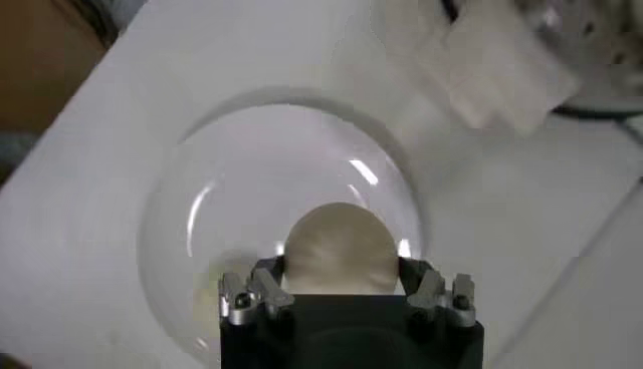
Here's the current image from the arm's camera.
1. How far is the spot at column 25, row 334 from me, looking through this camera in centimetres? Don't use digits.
thirty-eight centimetres
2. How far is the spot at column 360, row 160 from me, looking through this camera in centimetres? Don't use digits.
thirty-seven centimetres
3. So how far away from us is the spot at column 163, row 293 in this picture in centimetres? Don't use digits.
thirty-nine centimetres
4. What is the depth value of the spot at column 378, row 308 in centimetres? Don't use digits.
sixteen centimetres
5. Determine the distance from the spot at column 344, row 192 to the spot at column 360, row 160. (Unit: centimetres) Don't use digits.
four centimetres
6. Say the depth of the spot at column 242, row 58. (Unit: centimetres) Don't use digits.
thirty-seven centimetres
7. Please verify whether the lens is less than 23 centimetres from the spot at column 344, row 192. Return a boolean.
false
